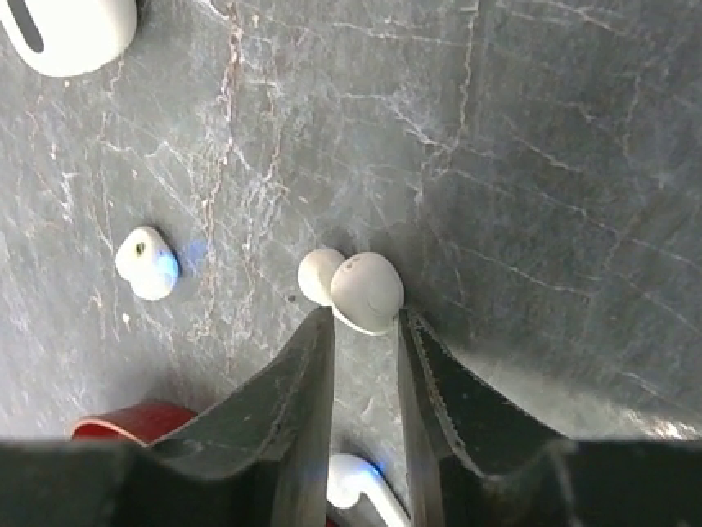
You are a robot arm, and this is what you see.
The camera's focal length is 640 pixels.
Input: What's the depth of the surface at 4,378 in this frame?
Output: About 553 mm.
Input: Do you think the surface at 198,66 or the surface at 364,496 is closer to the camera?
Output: The surface at 198,66.
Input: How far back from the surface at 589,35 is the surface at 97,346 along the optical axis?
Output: About 236 mm.
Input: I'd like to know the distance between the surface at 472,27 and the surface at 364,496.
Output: About 152 mm.
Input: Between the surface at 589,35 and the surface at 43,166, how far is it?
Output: About 246 mm.
